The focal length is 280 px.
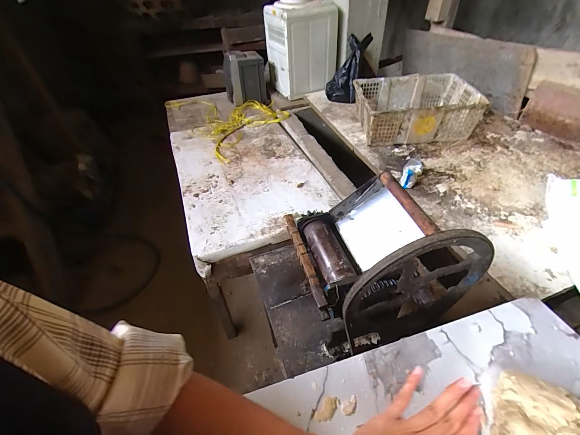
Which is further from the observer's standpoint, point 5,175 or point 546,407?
point 5,175

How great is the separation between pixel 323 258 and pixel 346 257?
4.2 centimetres

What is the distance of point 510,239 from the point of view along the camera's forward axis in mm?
802

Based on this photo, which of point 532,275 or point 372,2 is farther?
point 372,2

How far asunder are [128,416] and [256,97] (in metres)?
1.836

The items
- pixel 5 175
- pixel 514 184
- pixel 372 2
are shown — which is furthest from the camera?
pixel 372 2

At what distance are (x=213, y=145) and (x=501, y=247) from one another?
3.940 ft

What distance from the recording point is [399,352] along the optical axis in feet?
1.319

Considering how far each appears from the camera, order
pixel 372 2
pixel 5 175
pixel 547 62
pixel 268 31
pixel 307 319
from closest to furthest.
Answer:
pixel 307 319 → pixel 547 62 → pixel 5 175 → pixel 372 2 → pixel 268 31

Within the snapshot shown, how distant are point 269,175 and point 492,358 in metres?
0.942

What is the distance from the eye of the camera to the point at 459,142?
1182 mm

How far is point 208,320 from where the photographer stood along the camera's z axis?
1.419 metres

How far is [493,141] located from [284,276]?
1.071 m

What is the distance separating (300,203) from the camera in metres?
1.022

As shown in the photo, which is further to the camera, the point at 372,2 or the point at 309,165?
the point at 372,2

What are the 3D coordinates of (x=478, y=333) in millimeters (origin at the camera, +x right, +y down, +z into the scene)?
(279, 171, 414)

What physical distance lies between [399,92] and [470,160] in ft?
1.635

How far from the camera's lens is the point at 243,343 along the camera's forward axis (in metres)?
1.264

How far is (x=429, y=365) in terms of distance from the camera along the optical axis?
387 mm

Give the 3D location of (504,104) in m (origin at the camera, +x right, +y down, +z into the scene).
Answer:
(1.027, -0.541, 1.339)

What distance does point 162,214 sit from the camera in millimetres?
2074

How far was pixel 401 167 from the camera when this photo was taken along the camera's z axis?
3.559 ft

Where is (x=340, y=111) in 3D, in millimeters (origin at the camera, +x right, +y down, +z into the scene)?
(257, -545, 1434)
